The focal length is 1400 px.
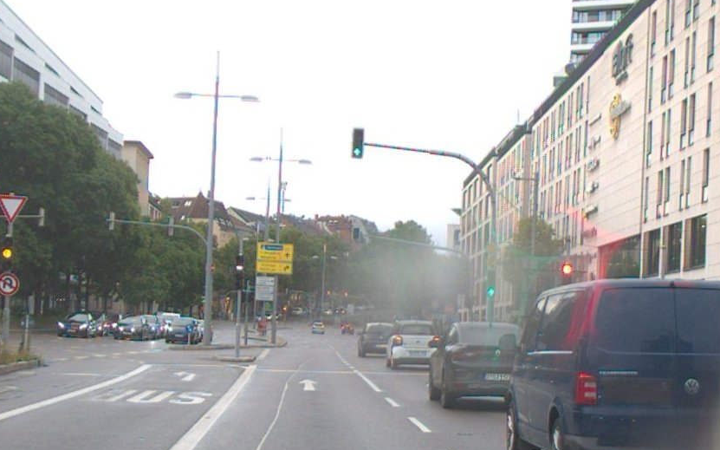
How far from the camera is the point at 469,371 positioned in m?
25.2

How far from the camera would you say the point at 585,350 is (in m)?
12.8

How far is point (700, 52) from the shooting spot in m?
75.6

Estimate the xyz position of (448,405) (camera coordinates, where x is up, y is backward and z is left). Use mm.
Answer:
(-3178, -25717, -1624)

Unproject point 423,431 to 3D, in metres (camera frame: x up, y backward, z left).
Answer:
(-2.93, -20.76, -0.94)

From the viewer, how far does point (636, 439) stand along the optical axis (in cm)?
1252

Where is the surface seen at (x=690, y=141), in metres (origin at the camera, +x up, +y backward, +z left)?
(4.29, -77.19, -18.03)

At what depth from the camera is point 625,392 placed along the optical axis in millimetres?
12646

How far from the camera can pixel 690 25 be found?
77.8m

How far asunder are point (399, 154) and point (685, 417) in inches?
1454

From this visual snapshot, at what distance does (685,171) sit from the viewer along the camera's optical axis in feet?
253

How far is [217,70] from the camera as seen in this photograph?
7260cm

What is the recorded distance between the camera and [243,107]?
72.4 metres
